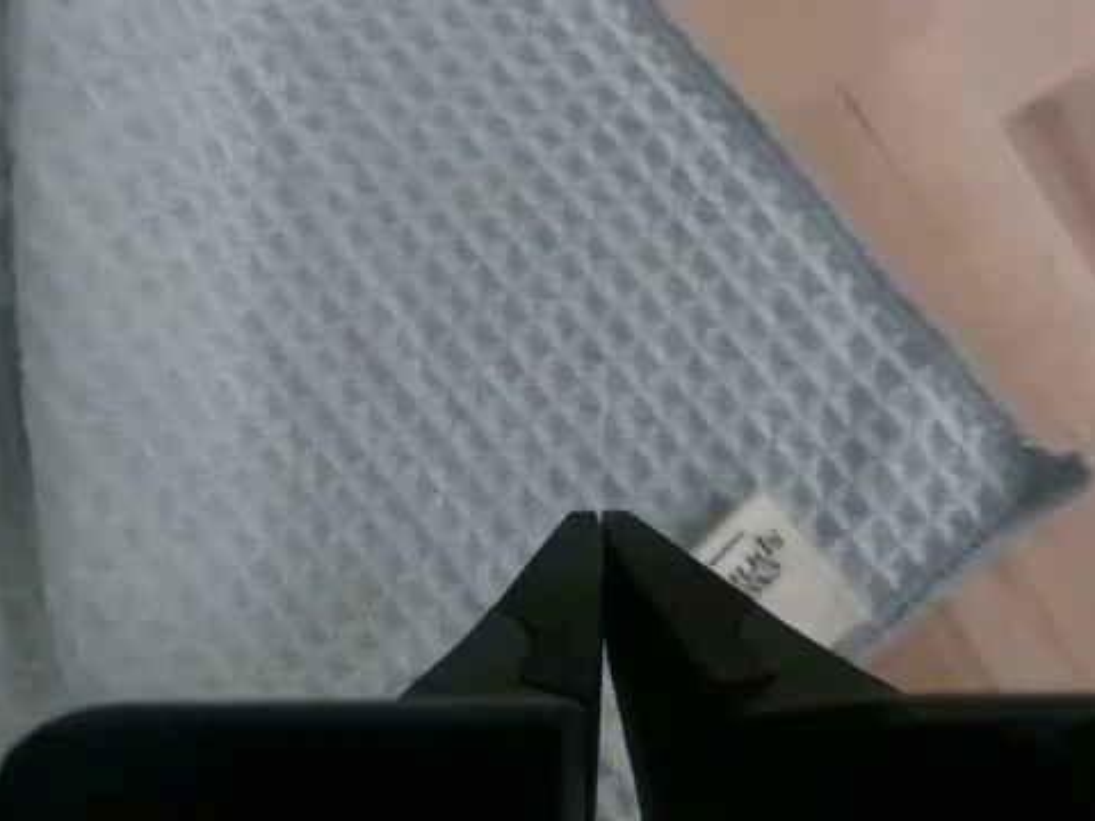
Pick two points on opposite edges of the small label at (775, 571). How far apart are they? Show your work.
Actual span ≈ 3.1 cm
Opposite edges: (725, 521), (841, 637)
Apparent span = √((841 - 725)² + (637 - 521)²) = 164 px
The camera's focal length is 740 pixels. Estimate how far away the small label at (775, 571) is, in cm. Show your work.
Distance from the camera = focal length × actual span / apparent span = 740 × 3.1 / 164 = 14.0 cm
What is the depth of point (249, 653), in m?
0.144
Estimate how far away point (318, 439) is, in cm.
14.6
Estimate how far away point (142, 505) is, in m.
0.145
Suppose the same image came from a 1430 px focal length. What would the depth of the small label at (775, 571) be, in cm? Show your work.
Distance from the camera = focal length × actual span / apparent span = 1430 × 3.1 / 164 = 27.0 cm
